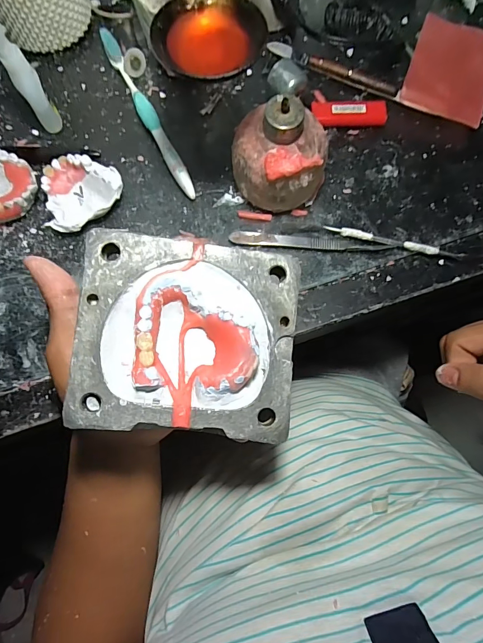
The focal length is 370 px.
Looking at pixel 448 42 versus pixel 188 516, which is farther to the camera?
pixel 448 42

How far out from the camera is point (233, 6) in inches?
10.29

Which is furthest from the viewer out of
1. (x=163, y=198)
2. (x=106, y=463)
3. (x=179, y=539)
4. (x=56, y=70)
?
(x=56, y=70)

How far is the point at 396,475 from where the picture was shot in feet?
0.871

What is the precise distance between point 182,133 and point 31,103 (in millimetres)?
123

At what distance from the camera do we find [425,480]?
0.897 feet

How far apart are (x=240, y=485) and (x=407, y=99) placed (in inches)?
14.56

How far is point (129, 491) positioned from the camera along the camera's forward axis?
0.848 feet

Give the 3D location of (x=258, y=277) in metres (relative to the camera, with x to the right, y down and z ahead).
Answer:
(0.011, -0.026, 0.230)

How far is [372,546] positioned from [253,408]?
124mm

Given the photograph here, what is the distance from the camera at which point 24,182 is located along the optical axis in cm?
32.2

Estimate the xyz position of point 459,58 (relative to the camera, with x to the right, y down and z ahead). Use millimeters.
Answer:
(204, -243, 373)

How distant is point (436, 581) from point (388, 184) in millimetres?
306

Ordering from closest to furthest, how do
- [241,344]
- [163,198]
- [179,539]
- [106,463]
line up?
[241,344] → [106,463] → [179,539] → [163,198]

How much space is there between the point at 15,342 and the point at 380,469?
305 mm

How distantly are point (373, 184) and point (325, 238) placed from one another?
7.1 cm

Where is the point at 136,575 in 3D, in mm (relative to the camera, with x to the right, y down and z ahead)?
(-86, 208, 279)

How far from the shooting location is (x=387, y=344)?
0.474 m

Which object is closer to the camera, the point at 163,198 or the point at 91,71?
the point at 163,198

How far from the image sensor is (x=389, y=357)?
47.9cm

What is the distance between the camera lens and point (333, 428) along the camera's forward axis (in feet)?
0.975

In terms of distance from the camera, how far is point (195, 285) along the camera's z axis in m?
0.222

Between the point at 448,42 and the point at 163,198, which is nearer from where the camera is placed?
the point at 163,198
